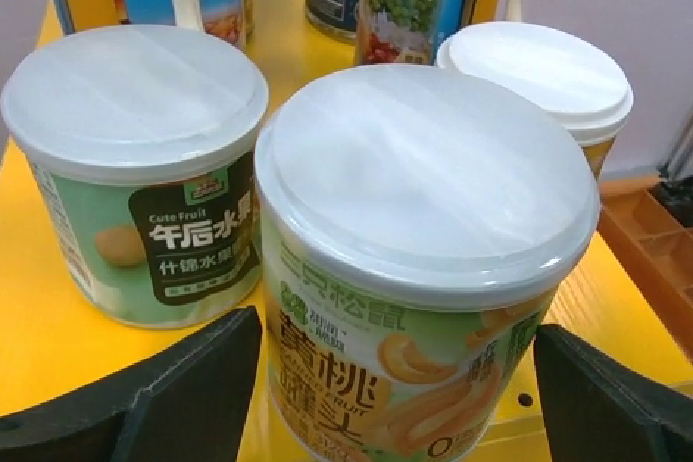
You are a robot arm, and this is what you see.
Q1. Suppose another picture is butted against this photo's left edge. Is the white-lidded can located at [561, 72] nearer that shared border than the opposite edge? Return JSON.
A1. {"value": "no"}

Q2. To pass between the short can located at [430, 205] and the white-lidded can located at [561, 72] without going around either, which side of the short can located at [430, 205] should the fingers skim past, left or right? Return JSON.
A2. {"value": "right"}

Q3. If pixel rows were numbered from the bottom of the photo upward, which of the short can located at [430, 205] or the white-lidded can located at [561, 72] would sit on a lower-numbered row? Return JSON.
A3. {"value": "the short can"}

Q4. If they were exactly equal in size, which would fill more of the frame: the short can located at [430, 205] or the white-lidded can located at [561, 72]? Return JSON.
A4. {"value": "the short can"}

